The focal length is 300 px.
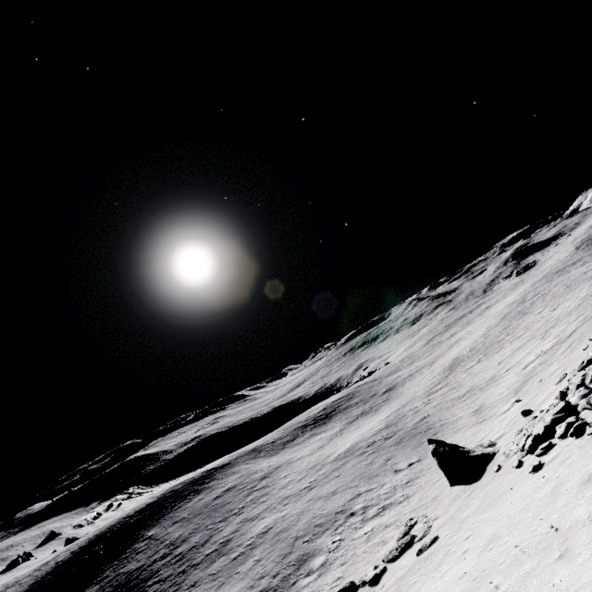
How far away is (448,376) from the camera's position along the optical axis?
41.1 metres

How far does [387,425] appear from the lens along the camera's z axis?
33844 mm

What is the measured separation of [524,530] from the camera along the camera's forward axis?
7277mm

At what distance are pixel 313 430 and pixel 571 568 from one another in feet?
192

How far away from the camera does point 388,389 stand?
198 ft

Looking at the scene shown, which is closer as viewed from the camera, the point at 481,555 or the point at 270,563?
the point at 481,555

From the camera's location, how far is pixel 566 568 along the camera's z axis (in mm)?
5172

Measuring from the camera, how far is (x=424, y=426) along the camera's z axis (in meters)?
27.4

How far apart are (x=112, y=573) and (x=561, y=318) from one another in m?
60.7

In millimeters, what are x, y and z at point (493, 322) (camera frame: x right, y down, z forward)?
(35778, 4776, 53625)

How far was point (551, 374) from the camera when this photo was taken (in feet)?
66.6

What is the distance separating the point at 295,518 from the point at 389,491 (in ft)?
31.2

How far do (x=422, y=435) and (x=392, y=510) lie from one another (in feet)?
31.7

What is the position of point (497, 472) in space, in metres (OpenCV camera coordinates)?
(8.44, 7.39, 12.41)

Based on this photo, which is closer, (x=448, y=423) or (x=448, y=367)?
(x=448, y=423)

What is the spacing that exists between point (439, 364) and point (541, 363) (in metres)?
28.9

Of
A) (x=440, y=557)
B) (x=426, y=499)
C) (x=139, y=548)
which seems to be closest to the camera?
(x=440, y=557)

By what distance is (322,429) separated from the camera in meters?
56.9

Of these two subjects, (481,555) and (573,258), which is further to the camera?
(573,258)

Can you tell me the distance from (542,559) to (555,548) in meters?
0.33

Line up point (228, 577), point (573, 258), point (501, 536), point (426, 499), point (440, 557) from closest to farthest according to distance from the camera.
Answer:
point (501, 536) < point (440, 557) < point (426, 499) < point (228, 577) < point (573, 258)

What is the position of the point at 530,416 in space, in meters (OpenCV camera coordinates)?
(12.49, 6.43, 15.77)

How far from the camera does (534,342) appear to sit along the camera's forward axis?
99.8 ft
